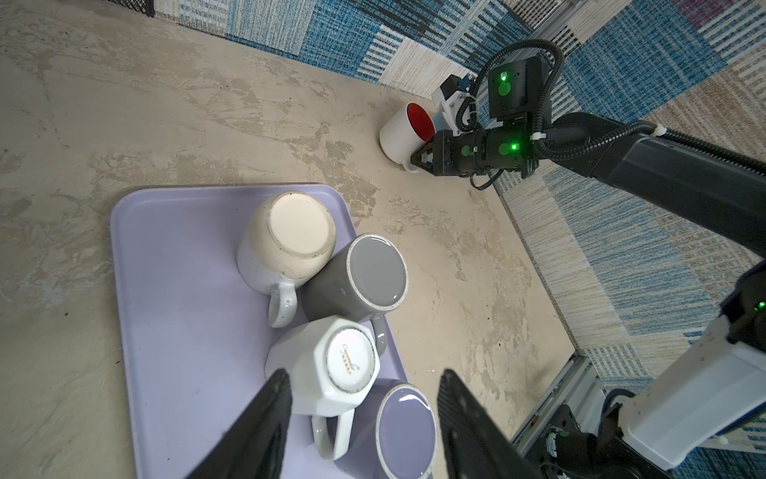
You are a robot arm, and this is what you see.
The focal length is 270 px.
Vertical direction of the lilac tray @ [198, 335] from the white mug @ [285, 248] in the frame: down
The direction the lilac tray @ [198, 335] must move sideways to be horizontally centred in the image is right.
